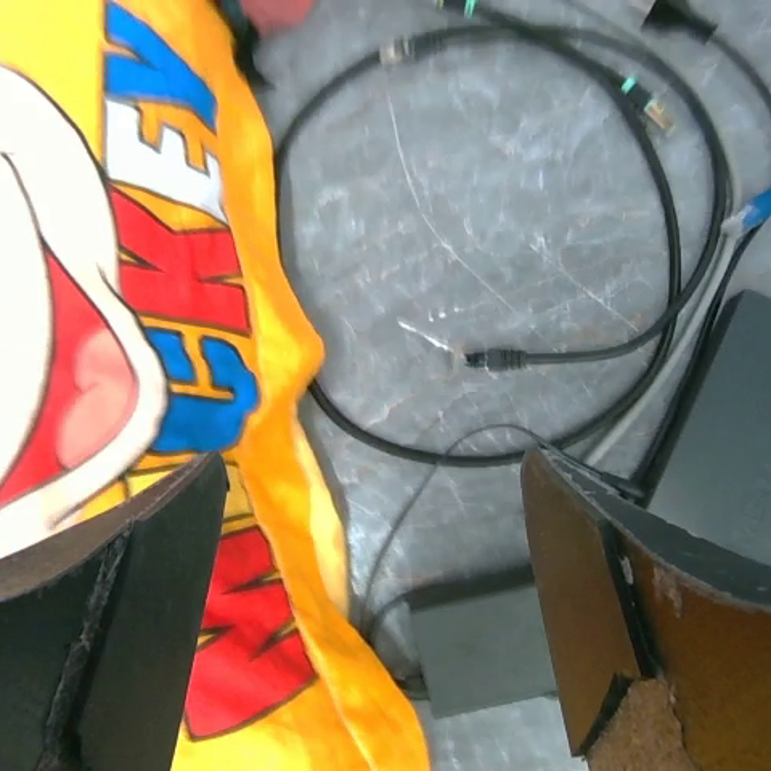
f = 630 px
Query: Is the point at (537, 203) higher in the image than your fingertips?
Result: Yes.
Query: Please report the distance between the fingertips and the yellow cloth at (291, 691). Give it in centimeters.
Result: About 16 centimeters straight-line.
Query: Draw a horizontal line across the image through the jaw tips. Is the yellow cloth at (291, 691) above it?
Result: No.
